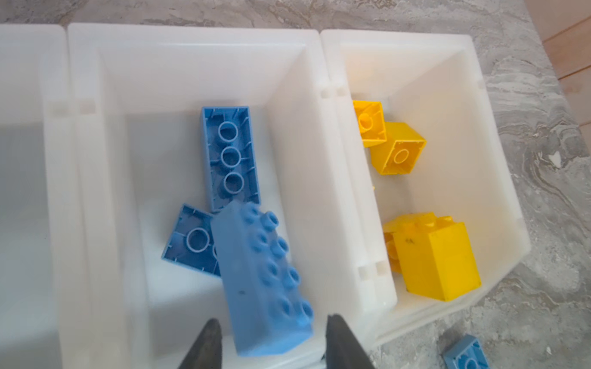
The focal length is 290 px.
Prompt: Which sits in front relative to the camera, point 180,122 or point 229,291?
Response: point 229,291

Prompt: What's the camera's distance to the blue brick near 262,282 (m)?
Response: 0.132 metres

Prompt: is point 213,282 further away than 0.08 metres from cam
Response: yes

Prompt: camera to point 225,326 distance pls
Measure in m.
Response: 0.190 metres

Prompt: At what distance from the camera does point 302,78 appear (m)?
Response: 0.162 metres

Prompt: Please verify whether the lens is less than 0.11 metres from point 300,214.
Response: no

